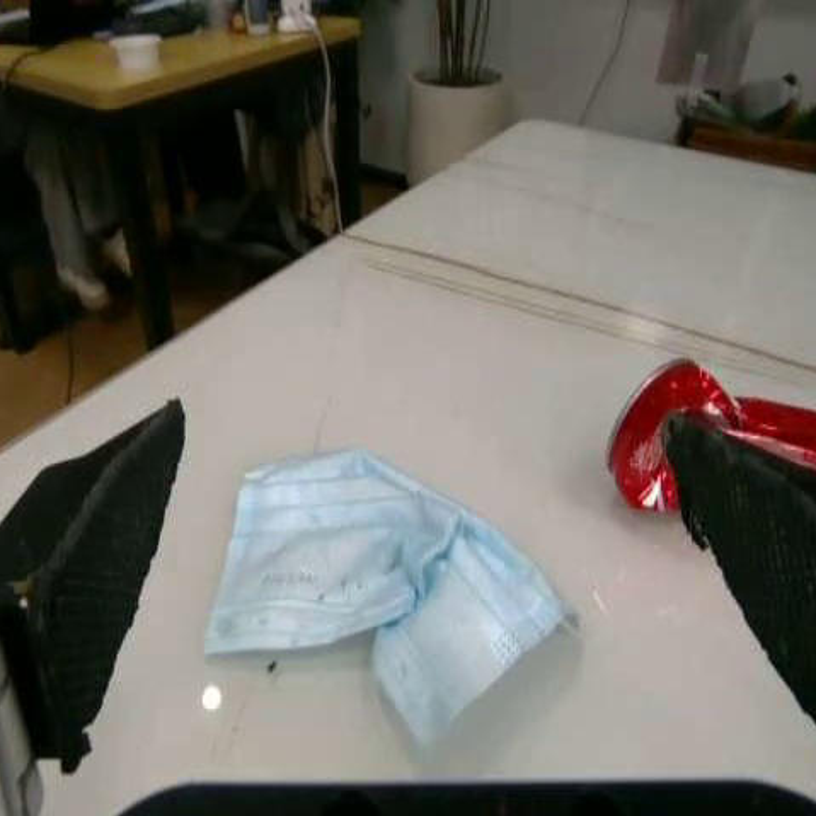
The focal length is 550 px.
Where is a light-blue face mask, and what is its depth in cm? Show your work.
Pixel: (343, 549)
Edge pixels: (233, 531), (525, 651)
Apparent span = √((525 - 233)² + (651 - 531)²) = 316 px
Actual span ≈ 13.5 cm
Depth = focal length · actual span / apparent span = 550 · 13.5 / 316 = 23.5 cm
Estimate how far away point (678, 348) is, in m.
0.357
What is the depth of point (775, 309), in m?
0.386
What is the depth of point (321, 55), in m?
1.389
